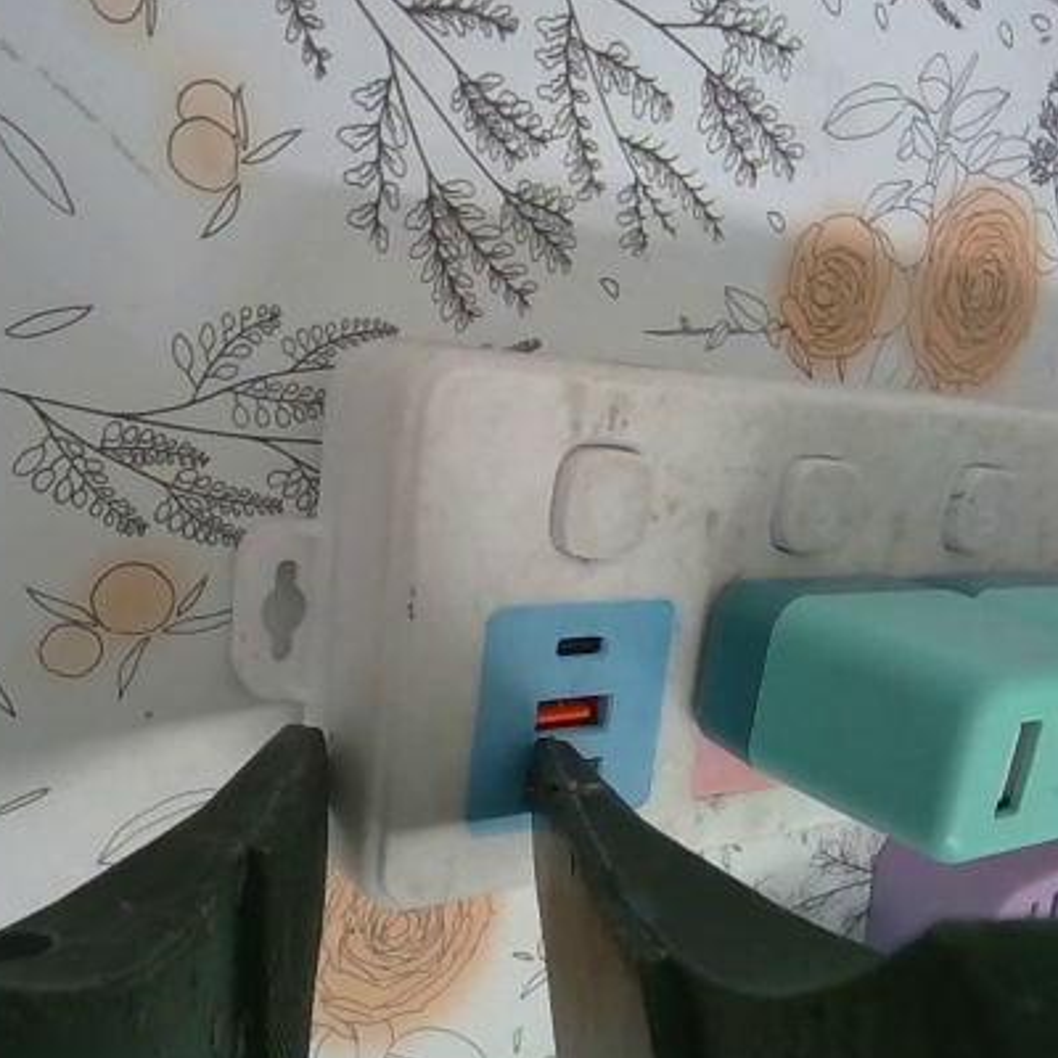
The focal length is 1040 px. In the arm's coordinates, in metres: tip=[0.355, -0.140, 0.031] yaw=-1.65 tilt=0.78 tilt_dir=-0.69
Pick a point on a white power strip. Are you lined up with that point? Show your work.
White power strip: pixel (456, 517)
Where the gripper would land if lowered vertically: (427, 754)
Offset right in the picture ≈ -0.001 m
Offset up in the picture ≈ 0.036 m
Picture right, in the arm's axes = (cos(yaw), sin(yaw)) = (cos(-1.65), sin(-1.65)) = (-0.079, -0.997)
Picture up, in the arm's axes = (-sin(yaw), cos(yaw)) = (0.997, -0.079)
Move = offset right × picture right + offset up × picture up = -0.001 × (-0.079, -0.997) + 0.036 × (0.997, -0.079) = (0.036, -0.002) m
Goal = tip + move = (0.355, -0.140) + (0.036, -0.002) = (0.391, -0.142) m
Length of the move = √(0.036² + (-0.002)²) = 0.036 m
Lined up (within 0.02 m)? 0.036 ≥ 0.02, so no
